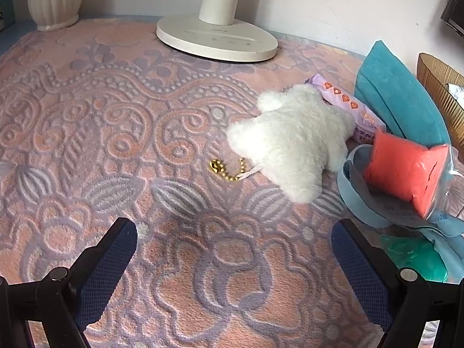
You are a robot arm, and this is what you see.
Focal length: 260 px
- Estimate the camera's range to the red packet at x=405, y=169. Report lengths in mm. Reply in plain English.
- The estimated depth of the red packet at x=405, y=169 from the camera is 146 millimetres.
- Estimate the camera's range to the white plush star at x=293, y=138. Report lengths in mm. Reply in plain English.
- The estimated depth of the white plush star at x=293, y=138 from the camera is 163 millimetres.
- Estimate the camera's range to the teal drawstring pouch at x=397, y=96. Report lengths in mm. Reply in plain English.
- The estimated depth of the teal drawstring pouch at x=397, y=96 from the camera is 172 millimetres.
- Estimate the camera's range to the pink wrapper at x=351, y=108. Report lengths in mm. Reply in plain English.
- The estimated depth of the pink wrapper at x=351, y=108 from the camera is 195 millimetres.
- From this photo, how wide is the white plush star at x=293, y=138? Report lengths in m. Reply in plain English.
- A gripper closing on the white plush star at x=293, y=138 needs an opening of about 0.082 metres.
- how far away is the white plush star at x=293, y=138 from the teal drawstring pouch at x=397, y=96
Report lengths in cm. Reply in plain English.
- The teal drawstring pouch at x=397, y=96 and the white plush star at x=293, y=138 sit about 10.0 centimetres from each other.
